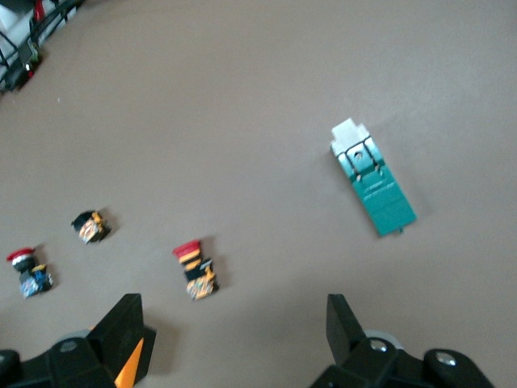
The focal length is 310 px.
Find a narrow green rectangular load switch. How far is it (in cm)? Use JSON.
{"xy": [356, 151], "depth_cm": 33.6}
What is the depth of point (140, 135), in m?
0.477
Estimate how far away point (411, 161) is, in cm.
36.2
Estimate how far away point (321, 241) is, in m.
0.394
